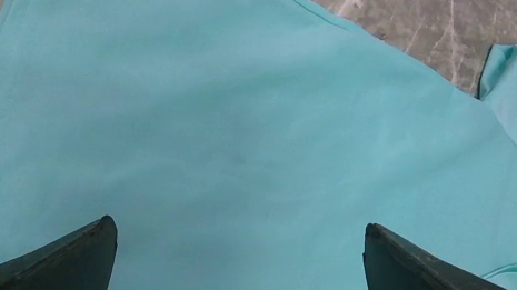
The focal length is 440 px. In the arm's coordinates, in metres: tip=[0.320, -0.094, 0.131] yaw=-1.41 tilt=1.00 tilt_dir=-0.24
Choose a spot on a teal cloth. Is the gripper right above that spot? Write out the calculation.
Teal cloth: pixel (159, 87)
Going straight down, the gripper lands at: (139, 209)
Error right in the picture ≈ 0.010 m
Error up in the picture ≈ 0.071 m
Picture right, in the arm's axes = (cos(yaw), sin(yaw)) = (cos(-1.41), sin(-1.41)) = (0.160, -0.987)
Picture up, in the arm's axes = (-sin(yaw), cos(yaw)) = (0.987, 0.160)
Move = error right * picture right + error up * picture up = 0.010 * (0.160, -0.987) + 0.071 * (0.987, 0.160) = (0.072, 0.001) m
New position = tip + move = (0.320, -0.094) + (0.072, 0.001) = (0.392, -0.093) m
Distance to move = sqrt(0.072^2 + 0.001^2) = 0.072 m
Lined up (within 0.02 m)? 0.072 >= 0.02, so no
